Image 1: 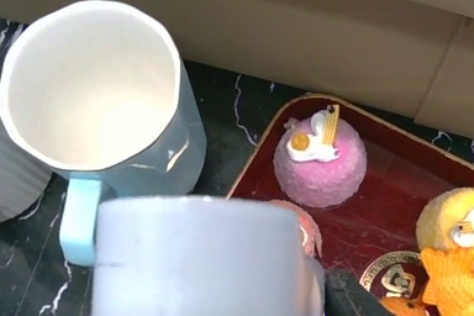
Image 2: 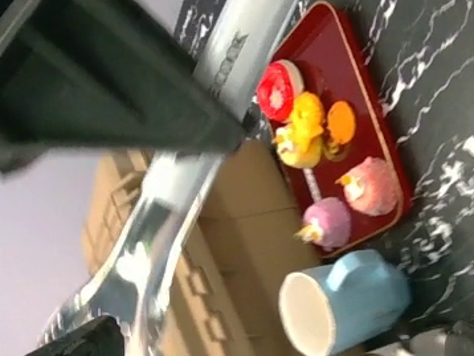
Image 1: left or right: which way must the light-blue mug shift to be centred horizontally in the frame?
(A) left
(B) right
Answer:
B
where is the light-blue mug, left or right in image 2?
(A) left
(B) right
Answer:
B
